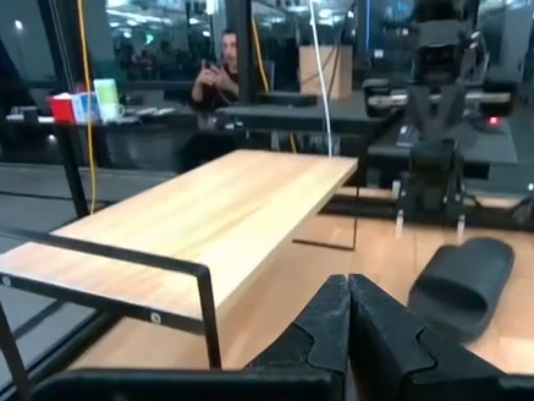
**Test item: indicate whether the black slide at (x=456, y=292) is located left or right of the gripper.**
Right

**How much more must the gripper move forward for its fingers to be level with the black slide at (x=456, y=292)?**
About 12.1 in

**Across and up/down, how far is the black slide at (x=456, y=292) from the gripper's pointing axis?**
Right 6.1 in, then down 6.9 in

